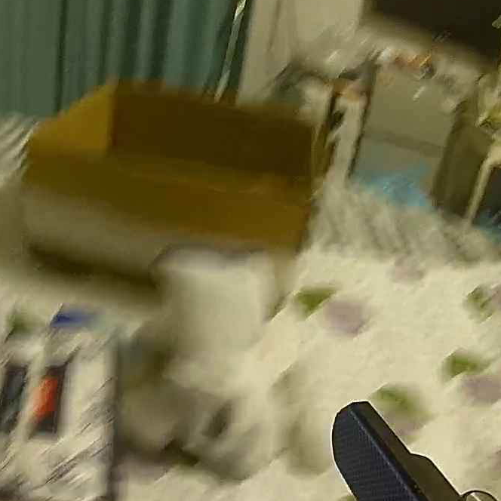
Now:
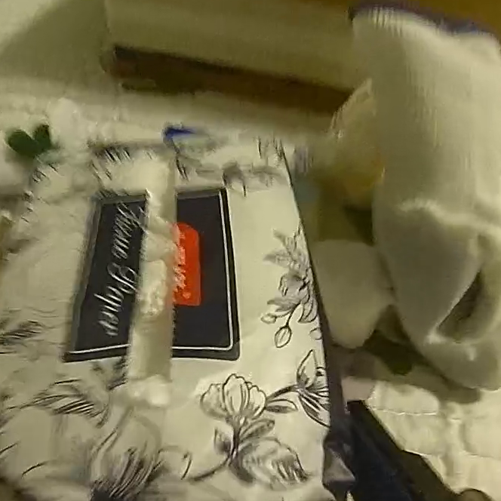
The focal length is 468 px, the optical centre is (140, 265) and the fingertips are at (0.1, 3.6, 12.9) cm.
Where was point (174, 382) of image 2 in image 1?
[33, 446]
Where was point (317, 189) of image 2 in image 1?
[146, 354]
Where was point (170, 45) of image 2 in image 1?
[69, 245]
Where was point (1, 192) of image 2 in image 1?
out of view
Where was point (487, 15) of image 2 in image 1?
[278, 235]
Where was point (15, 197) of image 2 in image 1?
out of view
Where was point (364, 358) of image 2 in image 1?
[171, 457]
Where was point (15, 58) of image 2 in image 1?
out of view
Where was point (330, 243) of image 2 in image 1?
[147, 387]
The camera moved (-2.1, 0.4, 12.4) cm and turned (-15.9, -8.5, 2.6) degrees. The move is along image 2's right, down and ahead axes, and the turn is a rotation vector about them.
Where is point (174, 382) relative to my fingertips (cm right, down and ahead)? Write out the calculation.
Match in image 1: (33, 446)
Lens distortion: too large to triangulate
Depth ≈ 8.3 cm
Right of the camera = (x - centre x) · depth / focal length = (174 - 140) · 8.3 / 468 = 0.6 cm
Down from the camera = (y - centre y) · depth / focal length = (382 - 265) · 8.3 / 468 = 2.1 cm
From the fingertips = (right, down, depth) - fingertips = (0.6, 2.1, 8.3) - (0.1, 3.6, 12.9) = (0.5, -1.5, -4.6) cm
Between the fingers? no
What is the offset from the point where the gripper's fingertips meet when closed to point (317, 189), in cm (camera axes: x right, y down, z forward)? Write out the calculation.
Match in image 1: (146, 354)
Lens distortion: too large to triangulate
Depth ≈ 17.8 cm
Right of the camera ≈ 7.2 cm
Down from the camera ≈ -3.1 cm
From the fingertips = (right, down, depth) - fingertips = (7.2, -3.1, 17.8) - (0.1, 3.6, 12.9) = (7.1, -6.7, 4.9) cm
Between the fingers? no
